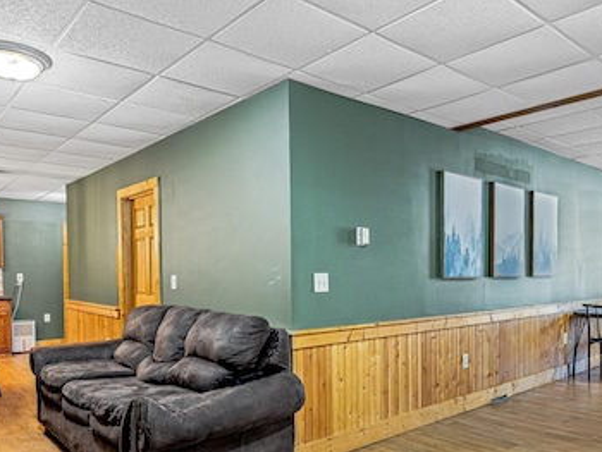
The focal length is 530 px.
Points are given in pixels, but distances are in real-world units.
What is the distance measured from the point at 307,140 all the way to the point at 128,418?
6.82 ft

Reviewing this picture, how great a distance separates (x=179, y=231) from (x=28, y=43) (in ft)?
6.67

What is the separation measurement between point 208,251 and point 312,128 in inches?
53.3

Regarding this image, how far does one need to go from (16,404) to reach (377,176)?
4.06 meters

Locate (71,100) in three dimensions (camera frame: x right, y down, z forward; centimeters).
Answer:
(-172, -93, 406)

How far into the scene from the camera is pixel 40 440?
13.0 feet

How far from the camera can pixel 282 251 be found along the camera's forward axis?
3568mm

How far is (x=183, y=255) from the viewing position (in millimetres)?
4655

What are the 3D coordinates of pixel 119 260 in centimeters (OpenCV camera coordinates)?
(-198, 39, 580)

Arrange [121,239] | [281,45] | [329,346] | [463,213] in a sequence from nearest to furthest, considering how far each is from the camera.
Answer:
[281,45]
[329,346]
[463,213]
[121,239]

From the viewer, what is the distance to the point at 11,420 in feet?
14.8

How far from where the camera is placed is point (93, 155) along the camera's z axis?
5.83m

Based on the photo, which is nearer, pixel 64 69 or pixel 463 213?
pixel 64 69

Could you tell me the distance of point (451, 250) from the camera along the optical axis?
15.2 ft

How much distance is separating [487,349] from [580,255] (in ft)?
7.92

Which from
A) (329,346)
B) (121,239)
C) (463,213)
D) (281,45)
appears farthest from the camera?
(121,239)

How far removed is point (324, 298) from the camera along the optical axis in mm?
3674

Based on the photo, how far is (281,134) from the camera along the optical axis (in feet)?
12.0

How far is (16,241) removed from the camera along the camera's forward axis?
904 centimetres

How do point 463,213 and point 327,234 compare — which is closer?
point 327,234

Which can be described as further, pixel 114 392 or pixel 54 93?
pixel 54 93

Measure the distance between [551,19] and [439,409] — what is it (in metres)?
3.06

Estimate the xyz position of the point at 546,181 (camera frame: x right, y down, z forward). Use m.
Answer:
(2.72, -0.48, 5.89)
